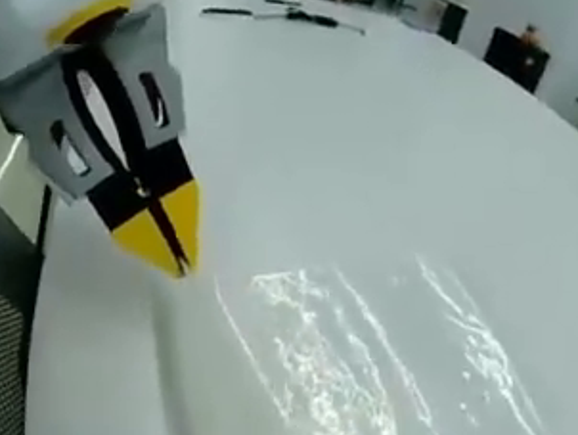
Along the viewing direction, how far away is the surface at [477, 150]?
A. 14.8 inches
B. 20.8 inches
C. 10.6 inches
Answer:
B
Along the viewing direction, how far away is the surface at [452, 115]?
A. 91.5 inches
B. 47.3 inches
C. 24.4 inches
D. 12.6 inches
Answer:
C
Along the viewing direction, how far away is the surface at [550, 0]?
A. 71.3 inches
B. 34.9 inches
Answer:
A
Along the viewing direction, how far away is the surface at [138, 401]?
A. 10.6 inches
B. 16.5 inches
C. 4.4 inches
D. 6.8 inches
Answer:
D
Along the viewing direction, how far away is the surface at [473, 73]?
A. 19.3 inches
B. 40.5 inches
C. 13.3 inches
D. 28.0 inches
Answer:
B
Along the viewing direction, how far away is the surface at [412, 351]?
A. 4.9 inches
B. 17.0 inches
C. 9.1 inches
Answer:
C
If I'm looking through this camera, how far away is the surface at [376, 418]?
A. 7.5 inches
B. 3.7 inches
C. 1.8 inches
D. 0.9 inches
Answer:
A
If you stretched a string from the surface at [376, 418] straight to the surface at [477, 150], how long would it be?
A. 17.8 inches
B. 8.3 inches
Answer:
A
